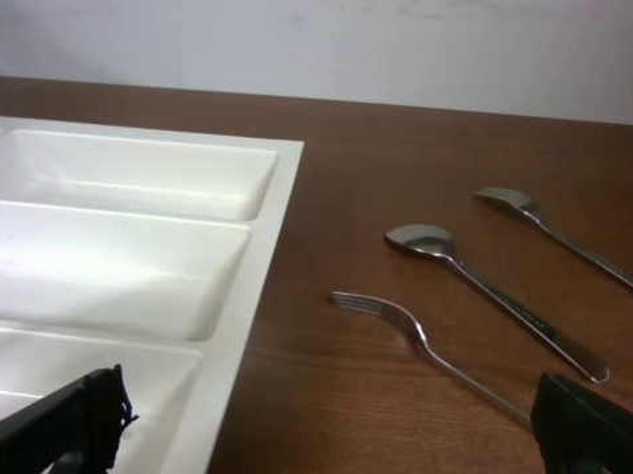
In 3D, how far are the fingertips from the fork located at column 509, row 199?
[A] 17 cm
[B] 36 cm
B
How much lateral travel brings the tool tip in line with the spoon located at column 422, row 238?
[A] left 8 cm
[B] right 8 cm
B
How far does the arm still need to advance before the fingertips are even with the spoon located at column 422, row 238?
[A] 25 cm
[B] 17 cm
A
